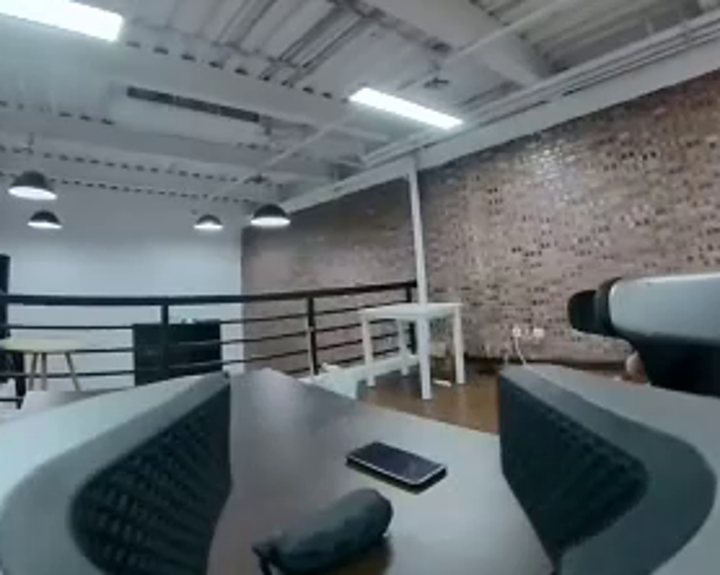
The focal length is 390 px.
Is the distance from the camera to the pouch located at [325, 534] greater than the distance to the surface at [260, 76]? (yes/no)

no

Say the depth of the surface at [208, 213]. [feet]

approx. 20.2 ft

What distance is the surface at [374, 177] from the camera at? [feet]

approx. 17.6 ft

